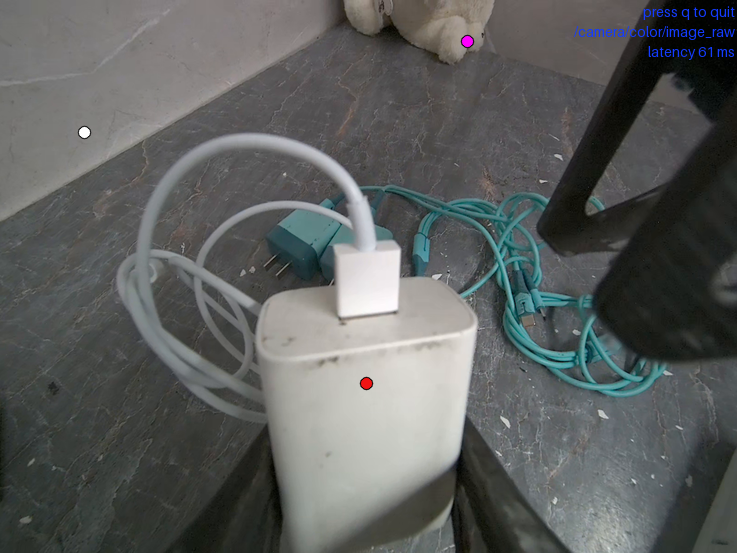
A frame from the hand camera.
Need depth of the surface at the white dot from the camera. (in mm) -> 312
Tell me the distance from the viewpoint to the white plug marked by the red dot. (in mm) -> 60
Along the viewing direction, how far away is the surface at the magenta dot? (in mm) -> 425
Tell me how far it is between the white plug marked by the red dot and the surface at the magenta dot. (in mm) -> 514
